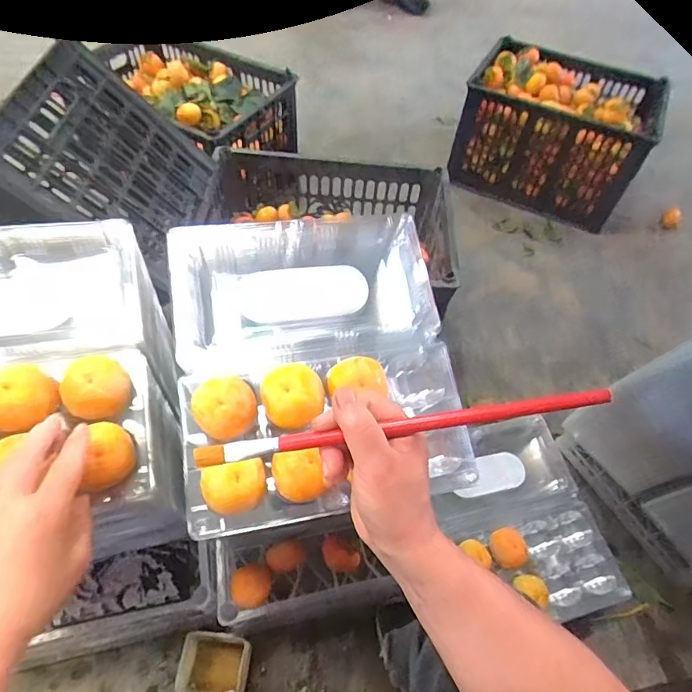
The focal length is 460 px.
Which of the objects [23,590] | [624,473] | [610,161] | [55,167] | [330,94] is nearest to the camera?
[23,590]

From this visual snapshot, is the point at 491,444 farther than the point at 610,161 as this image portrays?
No

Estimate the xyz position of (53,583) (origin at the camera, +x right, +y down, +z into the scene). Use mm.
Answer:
(-190, 155, 302)

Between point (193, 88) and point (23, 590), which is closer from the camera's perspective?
point (23, 590)

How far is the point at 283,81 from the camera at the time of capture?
113.9 centimetres

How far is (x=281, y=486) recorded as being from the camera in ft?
1.260

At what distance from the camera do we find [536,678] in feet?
0.936

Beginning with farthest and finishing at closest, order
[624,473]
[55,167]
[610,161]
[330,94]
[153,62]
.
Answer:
[330,94] → [153,62] → [610,161] → [624,473] → [55,167]

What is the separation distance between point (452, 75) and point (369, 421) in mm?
1637

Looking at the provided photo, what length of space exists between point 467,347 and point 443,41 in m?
1.376

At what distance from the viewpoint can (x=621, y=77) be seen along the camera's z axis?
121.1 cm

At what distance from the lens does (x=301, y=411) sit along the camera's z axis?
0.391m

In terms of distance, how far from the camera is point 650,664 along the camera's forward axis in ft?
2.440

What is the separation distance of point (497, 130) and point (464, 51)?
638 millimetres

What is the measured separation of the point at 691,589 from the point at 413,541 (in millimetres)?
804

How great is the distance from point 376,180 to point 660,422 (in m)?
0.694

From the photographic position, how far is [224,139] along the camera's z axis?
1.010 metres

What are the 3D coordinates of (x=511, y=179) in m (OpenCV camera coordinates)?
(0.477, -0.480, 1.335)

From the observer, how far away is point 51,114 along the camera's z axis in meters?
0.647

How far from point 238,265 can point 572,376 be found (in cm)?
84.1

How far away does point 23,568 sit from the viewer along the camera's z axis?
0.293 m

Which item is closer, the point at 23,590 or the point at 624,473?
the point at 23,590

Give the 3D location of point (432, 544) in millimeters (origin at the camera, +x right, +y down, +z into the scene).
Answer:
(56, 129, 300)
